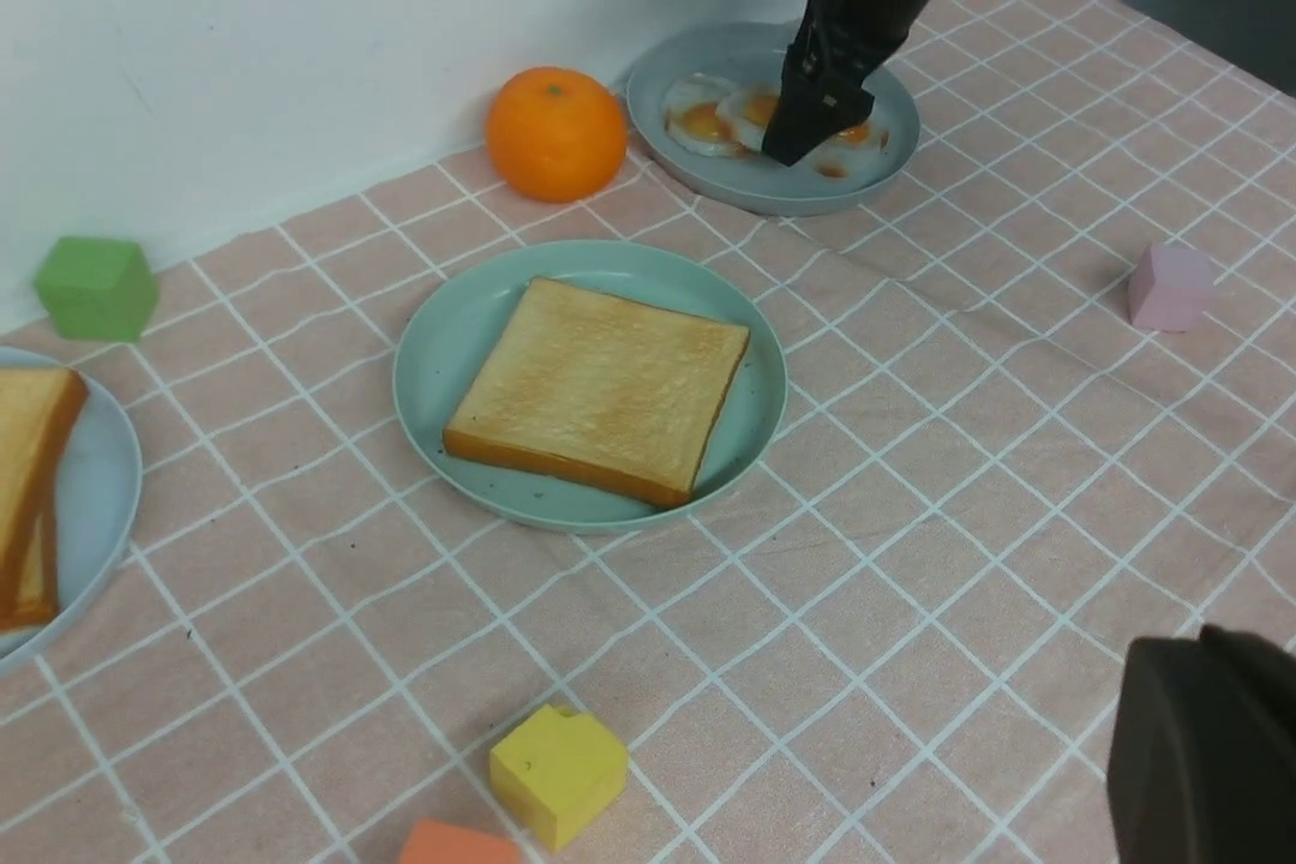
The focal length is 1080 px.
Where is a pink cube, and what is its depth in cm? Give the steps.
Pixel: (1170, 289)
Edges: (1128, 284), (1213, 292)
Apparent size = √((1213 − 1128)² + (292 − 284)²) = 85 px
Real size ≈ 4.9 cm
Depth = focal length × real size ÷ apparent size = 1080 × 4.9 ÷ 85 = 62.3 cm
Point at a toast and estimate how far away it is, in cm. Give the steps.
Pixel: (594, 400)
Edges: (485, 363), (717, 420)
Apparent size = √((717 − 485)² + (420 − 363)²) = 239 px
Real size ≈ 11.8 cm
Depth = focal length × real size ÷ apparent size = 1080 × 11.8 ÷ 239 = 53.3 cm
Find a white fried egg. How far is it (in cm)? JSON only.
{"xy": [690, 118], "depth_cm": 70.4}
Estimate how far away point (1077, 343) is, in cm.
65.2
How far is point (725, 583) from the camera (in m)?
0.504
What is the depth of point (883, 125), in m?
0.728
